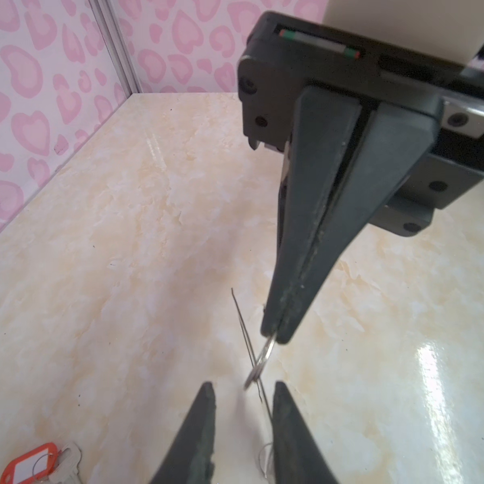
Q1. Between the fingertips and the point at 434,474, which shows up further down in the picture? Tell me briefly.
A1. The point at 434,474 is further down in the picture.

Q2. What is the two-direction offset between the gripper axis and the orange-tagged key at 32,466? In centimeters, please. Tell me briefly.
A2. It's 17 cm to the left and 17 cm down.

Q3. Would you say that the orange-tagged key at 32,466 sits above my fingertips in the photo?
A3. No.

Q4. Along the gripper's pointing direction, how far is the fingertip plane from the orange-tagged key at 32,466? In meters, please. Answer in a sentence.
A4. In the gripper's forward direction, the gap from the tips to the orange-tagged key at 32,466 measures 0.06 m.

